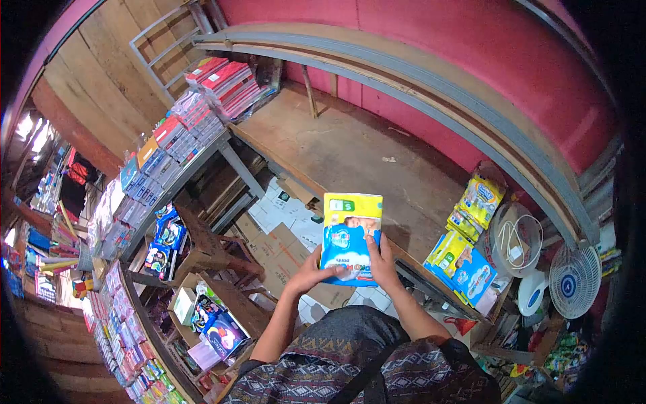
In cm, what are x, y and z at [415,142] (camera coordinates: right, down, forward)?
(47.4, -27.9, 85.7)

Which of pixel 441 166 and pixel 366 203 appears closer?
pixel 366 203

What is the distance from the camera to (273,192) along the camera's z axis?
174.1cm

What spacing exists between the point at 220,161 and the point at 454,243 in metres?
1.65

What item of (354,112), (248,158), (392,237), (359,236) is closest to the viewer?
(359,236)

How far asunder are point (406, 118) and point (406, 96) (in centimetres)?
50.5

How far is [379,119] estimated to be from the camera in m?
0.92

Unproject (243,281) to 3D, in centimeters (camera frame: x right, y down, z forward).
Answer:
(-51.4, 57.6, 135.7)

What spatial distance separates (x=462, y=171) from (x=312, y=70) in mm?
945

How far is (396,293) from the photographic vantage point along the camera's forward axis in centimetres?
39.4

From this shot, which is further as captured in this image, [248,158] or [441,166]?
[248,158]

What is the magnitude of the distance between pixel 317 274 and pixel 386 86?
18.76 inches

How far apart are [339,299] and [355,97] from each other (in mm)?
1269

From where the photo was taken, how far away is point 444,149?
2.642ft

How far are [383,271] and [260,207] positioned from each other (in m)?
1.41

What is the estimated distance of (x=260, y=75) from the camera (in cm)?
114.3

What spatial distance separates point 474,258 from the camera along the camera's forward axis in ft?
1.59

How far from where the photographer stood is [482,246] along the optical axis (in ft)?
1.70

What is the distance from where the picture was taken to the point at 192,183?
1.51 meters

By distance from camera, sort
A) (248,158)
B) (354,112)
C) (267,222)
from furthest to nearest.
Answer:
1. (267,222)
2. (248,158)
3. (354,112)

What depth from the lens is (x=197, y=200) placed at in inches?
63.30

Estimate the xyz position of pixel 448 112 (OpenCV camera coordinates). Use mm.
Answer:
(302, -202, 362)

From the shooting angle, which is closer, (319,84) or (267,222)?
(319,84)
